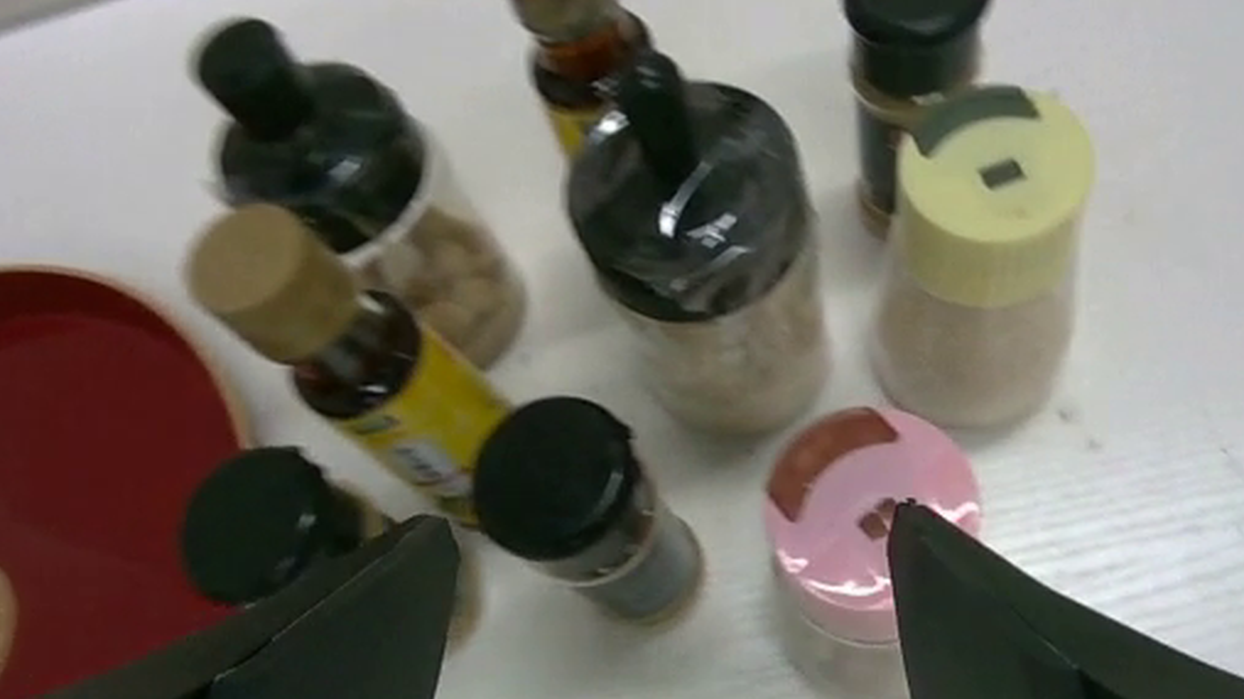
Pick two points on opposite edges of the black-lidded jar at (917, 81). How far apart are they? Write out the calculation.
Real size ≈ 3.4 cm
Edges: (854, 87), (974, 76)
Apparent size = √((974 − 854)² + (87 − 76)²) = 121 px
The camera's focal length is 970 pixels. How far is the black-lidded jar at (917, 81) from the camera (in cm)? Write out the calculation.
Depth = focal length × real size ÷ apparent size = 970 × 3.4 ÷ 121 = 27.3 cm
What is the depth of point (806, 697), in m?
0.296
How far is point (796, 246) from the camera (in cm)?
25.4
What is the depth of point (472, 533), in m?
0.337
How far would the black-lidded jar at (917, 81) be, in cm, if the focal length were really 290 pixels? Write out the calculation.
Depth = focal length × real size ÷ apparent size = 290 × 3.4 ÷ 121 = 8.1 cm
